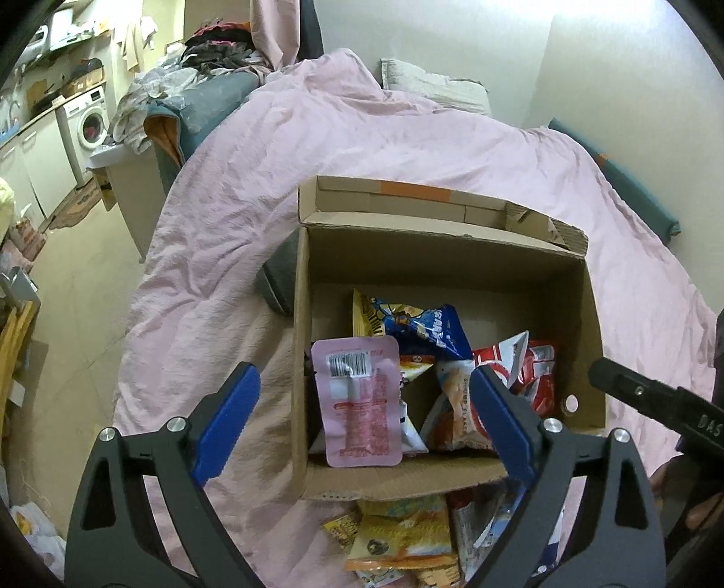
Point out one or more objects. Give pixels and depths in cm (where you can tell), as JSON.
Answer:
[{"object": "open cardboard box", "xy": [452, 258], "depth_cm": 23.4}, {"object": "blue bag", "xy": [421, 328], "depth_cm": 23.0}, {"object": "pink pouch", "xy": [359, 399], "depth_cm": 18.7}, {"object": "pillow", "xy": [434, 86], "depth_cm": 113.0}, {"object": "washing machine", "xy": [88, 119]}, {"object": "red-and-white pack", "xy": [529, 370], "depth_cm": 23.6}]

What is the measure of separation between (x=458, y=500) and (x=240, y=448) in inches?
7.71

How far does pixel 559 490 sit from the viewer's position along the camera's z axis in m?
0.040

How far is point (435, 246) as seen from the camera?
21.5 centimetres

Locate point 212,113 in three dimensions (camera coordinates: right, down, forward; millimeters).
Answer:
(-256, -301, 350)

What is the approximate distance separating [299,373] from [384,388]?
64mm

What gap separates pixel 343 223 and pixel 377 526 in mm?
230

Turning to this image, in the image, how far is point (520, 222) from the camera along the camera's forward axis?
344 mm

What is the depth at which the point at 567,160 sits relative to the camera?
771 millimetres

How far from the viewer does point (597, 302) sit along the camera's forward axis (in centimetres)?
37.7

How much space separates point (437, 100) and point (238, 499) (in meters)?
1.529

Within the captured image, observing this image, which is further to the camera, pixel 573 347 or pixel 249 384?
pixel 573 347

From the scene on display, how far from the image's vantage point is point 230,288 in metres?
0.307

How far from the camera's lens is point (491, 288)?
30.2 cm

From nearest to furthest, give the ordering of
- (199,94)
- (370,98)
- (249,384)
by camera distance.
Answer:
(249,384) < (199,94) < (370,98)

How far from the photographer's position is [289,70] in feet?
1.830

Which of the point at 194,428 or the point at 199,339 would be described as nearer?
the point at 194,428

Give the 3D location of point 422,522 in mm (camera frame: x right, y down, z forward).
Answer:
(46, 181, 159)
